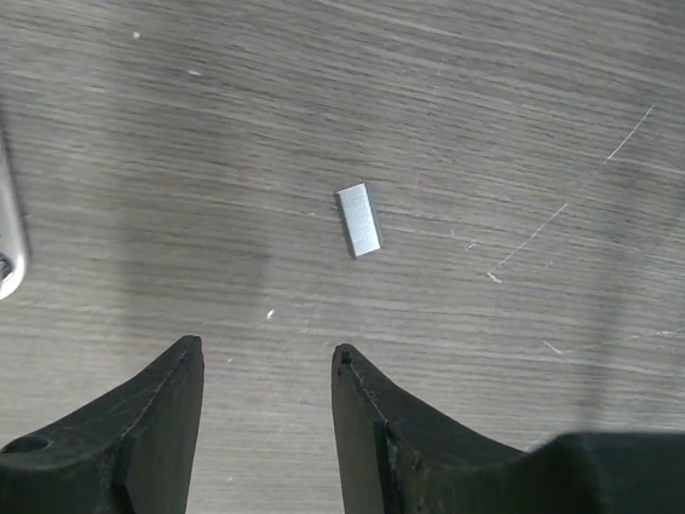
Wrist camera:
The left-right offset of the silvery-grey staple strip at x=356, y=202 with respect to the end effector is 3.3 centimeters to the right.
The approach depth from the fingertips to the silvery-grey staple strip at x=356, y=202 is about 7.0 centimeters.
